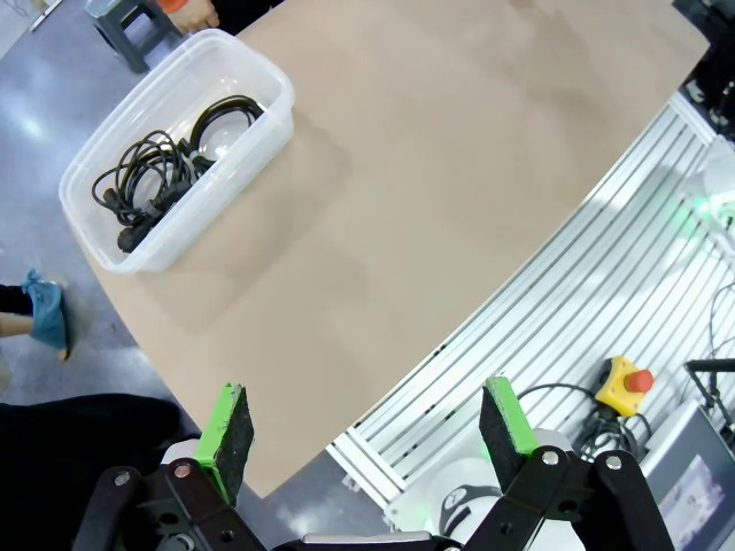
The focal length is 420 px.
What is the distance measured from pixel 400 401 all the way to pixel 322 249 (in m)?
0.28

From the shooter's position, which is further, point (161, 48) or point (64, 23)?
point (64, 23)

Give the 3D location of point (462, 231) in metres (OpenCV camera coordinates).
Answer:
(0.128, -0.069, 0.538)

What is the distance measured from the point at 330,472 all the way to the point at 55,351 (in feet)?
4.41

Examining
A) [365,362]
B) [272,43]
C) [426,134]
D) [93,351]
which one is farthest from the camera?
[93,351]

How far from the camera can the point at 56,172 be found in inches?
65.18

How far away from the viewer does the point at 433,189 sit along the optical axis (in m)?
0.55

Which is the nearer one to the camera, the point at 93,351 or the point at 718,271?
the point at 718,271

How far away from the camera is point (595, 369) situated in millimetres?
638

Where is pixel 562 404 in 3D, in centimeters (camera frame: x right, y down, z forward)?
(33.3, 20.5, 63.3)

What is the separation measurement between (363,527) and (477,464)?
0.94m

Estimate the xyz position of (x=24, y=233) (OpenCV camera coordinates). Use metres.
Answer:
(-1.755, -0.258, 1.623)

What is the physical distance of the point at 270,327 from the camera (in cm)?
53.9

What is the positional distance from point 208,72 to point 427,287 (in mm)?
456

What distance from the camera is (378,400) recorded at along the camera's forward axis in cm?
51.6

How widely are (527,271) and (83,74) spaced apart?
2.44m

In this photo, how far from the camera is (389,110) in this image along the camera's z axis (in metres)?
0.57

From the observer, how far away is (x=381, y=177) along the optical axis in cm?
55.6

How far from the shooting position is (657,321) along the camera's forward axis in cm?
63.7

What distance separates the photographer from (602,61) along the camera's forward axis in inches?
22.00

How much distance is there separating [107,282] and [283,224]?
0.30 m

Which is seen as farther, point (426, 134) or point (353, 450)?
point (353, 450)

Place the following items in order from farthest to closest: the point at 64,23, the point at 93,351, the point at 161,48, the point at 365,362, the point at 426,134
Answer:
1. the point at 64,23
2. the point at 161,48
3. the point at 93,351
4. the point at 426,134
5. the point at 365,362
